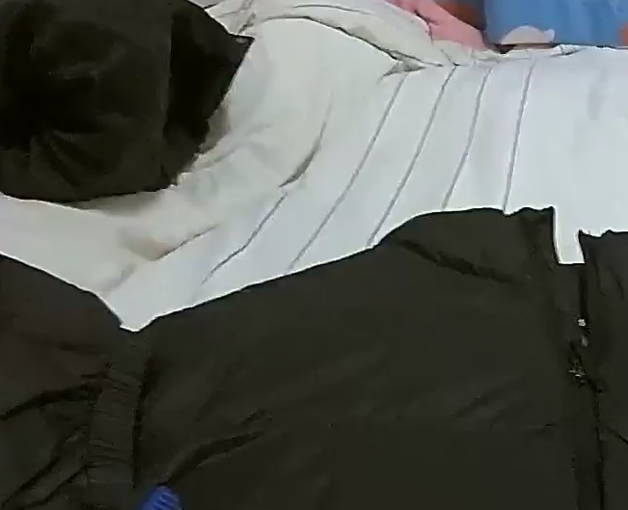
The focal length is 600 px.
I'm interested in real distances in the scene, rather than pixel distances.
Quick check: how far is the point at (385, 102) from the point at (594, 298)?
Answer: Around 17.5 in
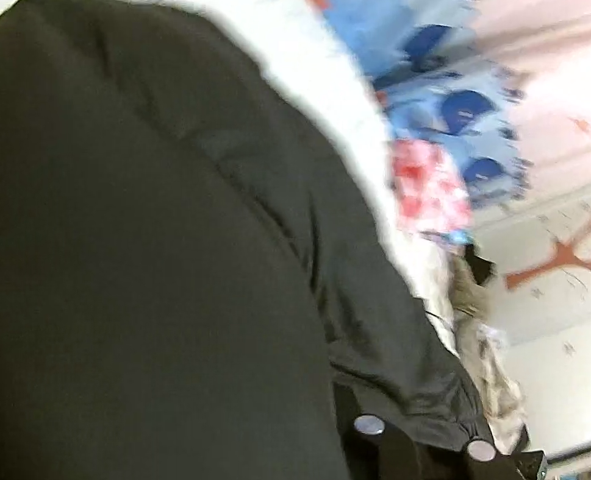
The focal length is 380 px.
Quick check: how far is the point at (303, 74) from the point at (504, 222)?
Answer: Around 62.3 in
